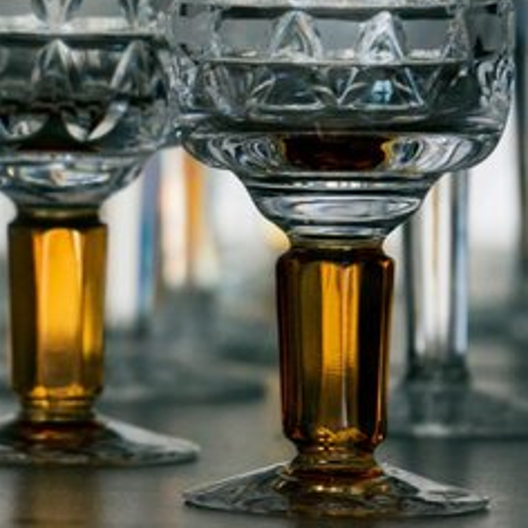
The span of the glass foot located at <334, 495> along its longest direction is 62 mm.
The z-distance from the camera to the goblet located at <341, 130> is 1183 mm.
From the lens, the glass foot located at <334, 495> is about 1190 mm away.
